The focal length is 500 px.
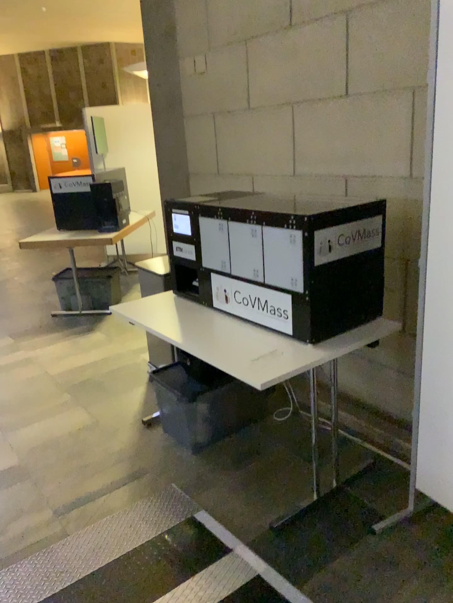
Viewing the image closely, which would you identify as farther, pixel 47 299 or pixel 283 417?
pixel 47 299

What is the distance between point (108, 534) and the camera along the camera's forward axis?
2.01 m

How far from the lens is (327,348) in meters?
1.95

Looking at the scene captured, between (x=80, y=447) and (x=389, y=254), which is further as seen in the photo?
(x=80, y=447)

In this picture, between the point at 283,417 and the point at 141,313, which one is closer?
the point at 141,313

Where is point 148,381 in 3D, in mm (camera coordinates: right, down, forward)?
(-422, 477, 2758)

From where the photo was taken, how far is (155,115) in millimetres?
3744

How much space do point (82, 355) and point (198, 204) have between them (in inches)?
75.5

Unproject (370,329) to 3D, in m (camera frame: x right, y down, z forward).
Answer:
(0.59, 0.14, 2.06)

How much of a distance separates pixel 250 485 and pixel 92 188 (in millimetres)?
3507

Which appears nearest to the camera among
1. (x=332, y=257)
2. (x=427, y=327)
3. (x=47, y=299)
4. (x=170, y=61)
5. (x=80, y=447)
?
(x=427, y=327)

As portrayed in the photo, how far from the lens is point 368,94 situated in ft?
7.95

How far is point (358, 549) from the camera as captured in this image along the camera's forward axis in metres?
1.89

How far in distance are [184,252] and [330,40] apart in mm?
1299

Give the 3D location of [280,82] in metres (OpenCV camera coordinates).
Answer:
(0.32, -1.21, 2.86)

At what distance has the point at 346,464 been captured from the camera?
2.37 m

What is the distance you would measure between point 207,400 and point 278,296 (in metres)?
0.78

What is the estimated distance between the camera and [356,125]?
253 cm

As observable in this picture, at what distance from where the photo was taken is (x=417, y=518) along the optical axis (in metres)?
2.01

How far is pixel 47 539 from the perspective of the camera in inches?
79.6

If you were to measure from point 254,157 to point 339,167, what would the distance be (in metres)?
0.69

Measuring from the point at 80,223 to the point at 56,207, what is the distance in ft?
0.88

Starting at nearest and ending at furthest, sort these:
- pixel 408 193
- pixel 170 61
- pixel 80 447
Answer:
pixel 408 193 < pixel 80 447 < pixel 170 61
